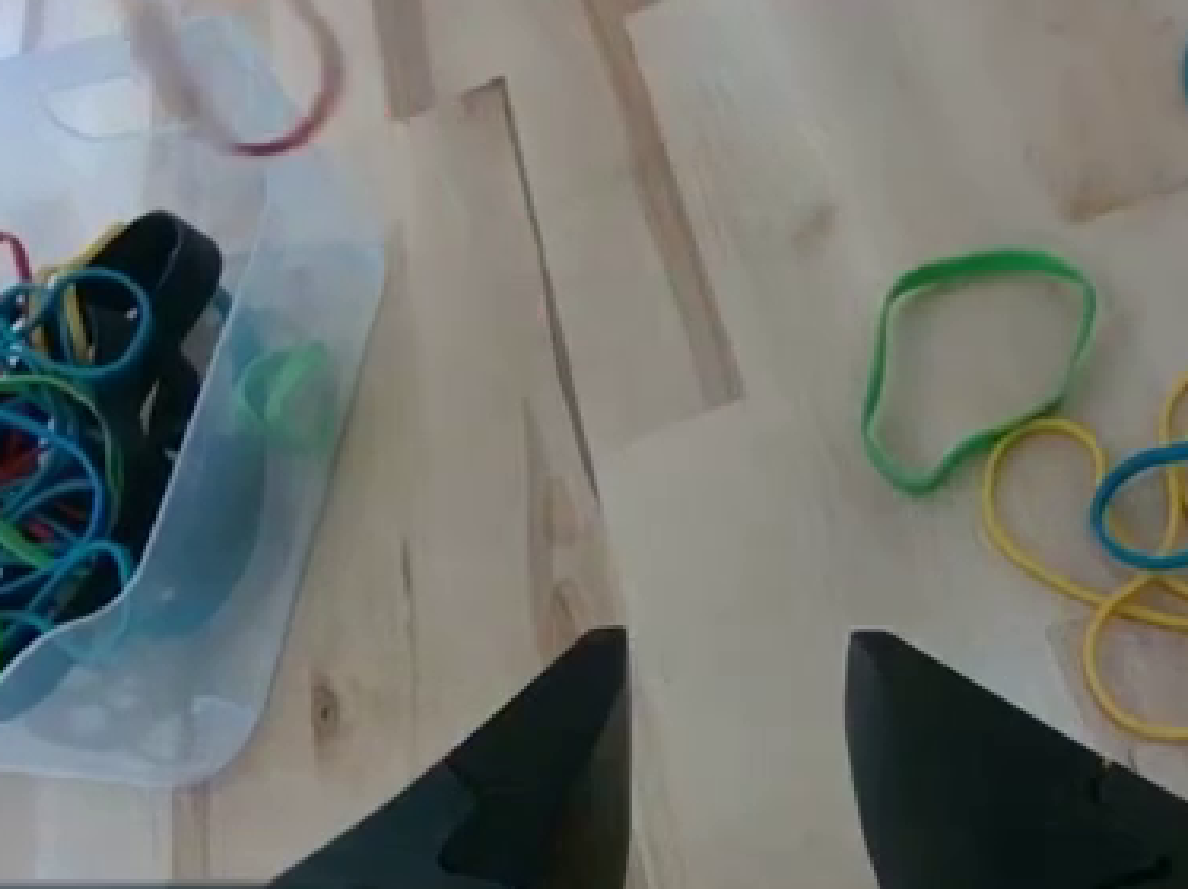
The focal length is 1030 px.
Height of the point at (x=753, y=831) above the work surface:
0.0 cm
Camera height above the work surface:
22.2 cm
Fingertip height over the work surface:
11.7 cm
